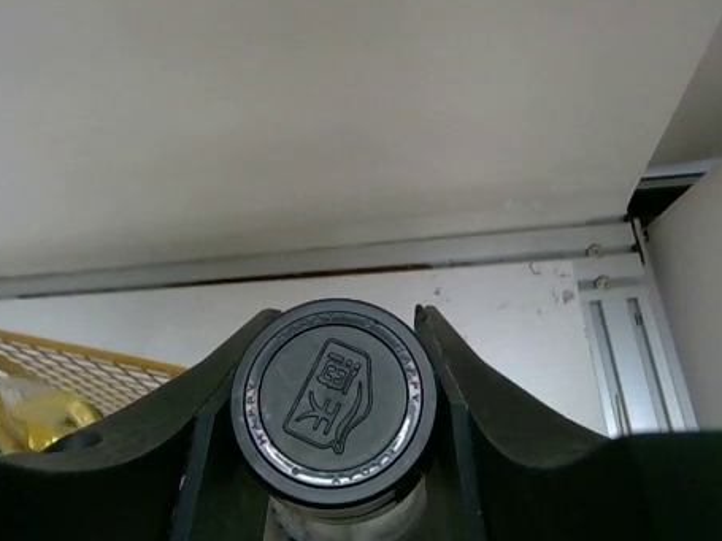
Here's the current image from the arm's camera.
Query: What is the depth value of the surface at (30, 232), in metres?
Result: 0.508
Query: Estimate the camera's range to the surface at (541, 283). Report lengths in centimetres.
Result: 50.6
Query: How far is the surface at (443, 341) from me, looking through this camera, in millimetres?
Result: 118
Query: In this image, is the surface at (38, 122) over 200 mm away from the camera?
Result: Yes
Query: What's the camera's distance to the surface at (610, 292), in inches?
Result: 20.1
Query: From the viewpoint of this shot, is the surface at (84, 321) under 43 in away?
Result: Yes
